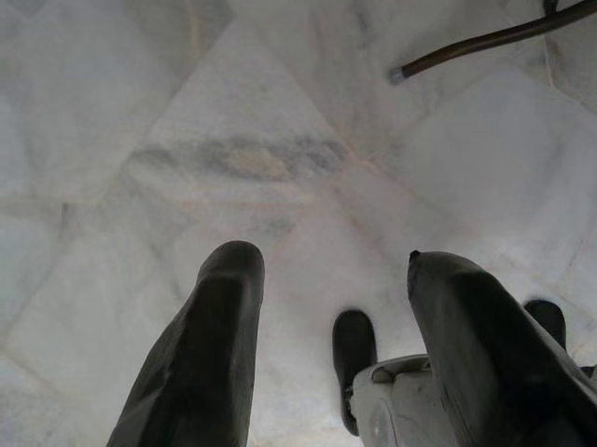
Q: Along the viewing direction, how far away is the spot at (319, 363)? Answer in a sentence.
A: The distance from the camera to the spot at (319, 363) is 63.7 centimeters.
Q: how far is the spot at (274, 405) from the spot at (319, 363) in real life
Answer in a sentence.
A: The distance of the spot at (319, 363) from the spot at (274, 405) is about 10.3 centimeters.
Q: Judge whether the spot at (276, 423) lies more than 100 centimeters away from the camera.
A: No
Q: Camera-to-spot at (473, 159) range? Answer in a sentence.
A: From the viewpoint of this photo, the spot at (473, 159) is 65.7 centimeters away.
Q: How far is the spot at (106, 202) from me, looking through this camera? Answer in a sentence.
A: The spot at (106, 202) sits 69.0 centimeters from the camera.
